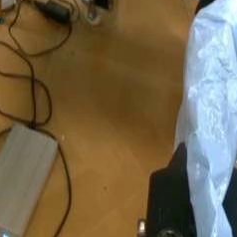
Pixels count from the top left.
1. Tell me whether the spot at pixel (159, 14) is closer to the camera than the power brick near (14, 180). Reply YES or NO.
NO
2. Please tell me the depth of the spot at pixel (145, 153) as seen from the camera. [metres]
In this image, the depth of the spot at pixel (145, 153) is roughly 1.063 m.
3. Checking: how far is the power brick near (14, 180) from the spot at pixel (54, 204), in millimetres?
In the real scene, the power brick near (14, 180) and the spot at pixel (54, 204) are separated by 114 mm, point to point.
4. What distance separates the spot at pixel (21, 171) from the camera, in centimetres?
The camera sees the spot at pixel (21, 171) at a depth of 93.0 cm.
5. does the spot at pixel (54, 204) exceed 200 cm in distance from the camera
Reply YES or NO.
NO
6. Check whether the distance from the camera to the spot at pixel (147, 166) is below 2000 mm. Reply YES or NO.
YES
